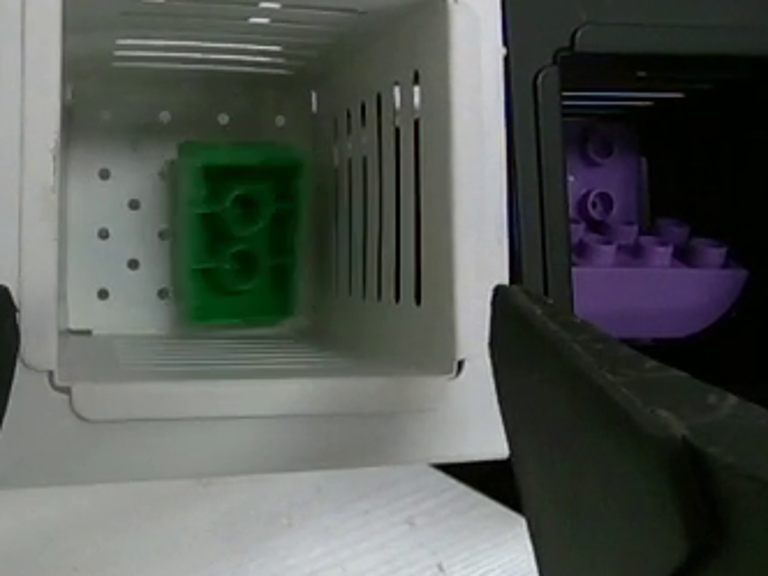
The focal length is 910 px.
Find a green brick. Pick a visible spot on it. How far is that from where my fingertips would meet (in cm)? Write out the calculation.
Where the fingertips would meet: pixel (246, 306), depth ≈ 14.9 cm
Green brick: pixel (237, 193), depth ≈ 24.7 cm
Ahead = object depth − fingertip depth = 24.7 − 14.9 = 9.8 cm
Right of the fingertips ≈ -0.6 cm
Down from the fingertips ≈ -2.0 cm
Total distance = √(ahead² + right² + down²) = √(9.8² + (-0.6)² + (-2.0)²) = 10.0 cm
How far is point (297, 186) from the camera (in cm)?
25.3
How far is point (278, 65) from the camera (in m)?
0.245
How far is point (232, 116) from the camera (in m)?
0.273
